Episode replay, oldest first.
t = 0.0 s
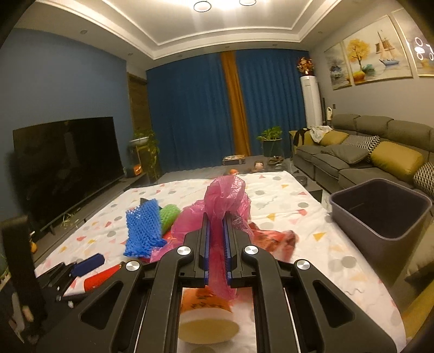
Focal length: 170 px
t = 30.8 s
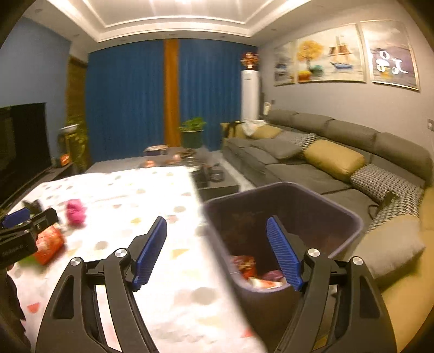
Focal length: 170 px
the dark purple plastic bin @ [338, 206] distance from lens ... 0.24m.
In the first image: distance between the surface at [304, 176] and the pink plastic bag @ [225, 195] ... 1.22m.
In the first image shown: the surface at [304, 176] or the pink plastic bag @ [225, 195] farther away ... The surface at [304, 176].
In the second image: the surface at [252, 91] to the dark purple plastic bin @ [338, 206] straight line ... 3.20m.
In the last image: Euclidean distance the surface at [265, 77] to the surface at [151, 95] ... 2.28m.
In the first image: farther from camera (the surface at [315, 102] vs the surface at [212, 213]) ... The surface at [315, 102].
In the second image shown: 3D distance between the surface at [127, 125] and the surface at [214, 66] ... 2.08m.
